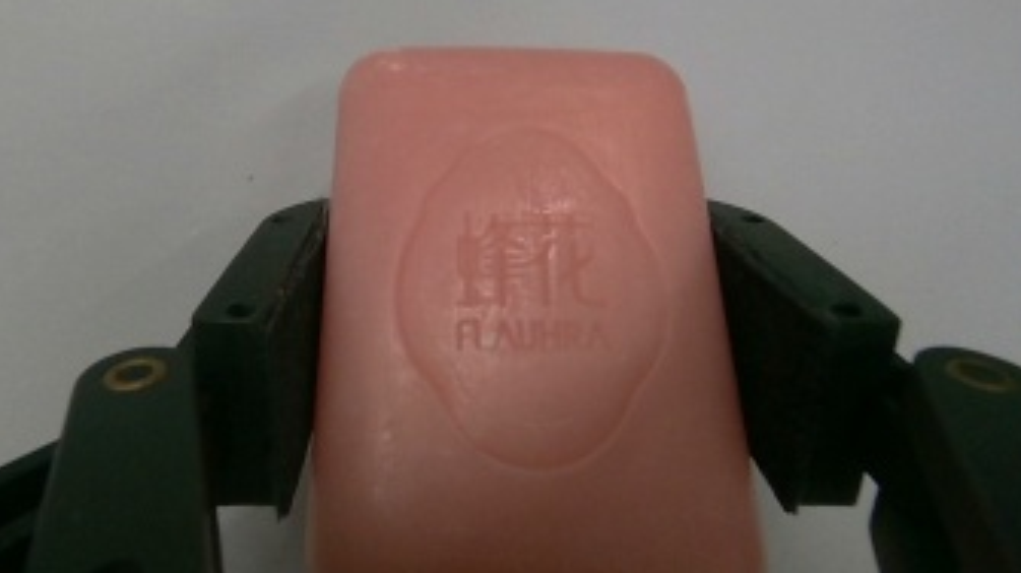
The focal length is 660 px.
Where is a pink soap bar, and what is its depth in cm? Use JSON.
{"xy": [531, 449], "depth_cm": 7.4}
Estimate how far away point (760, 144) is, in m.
0.122
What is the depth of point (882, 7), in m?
0.135
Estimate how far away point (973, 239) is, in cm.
11.5
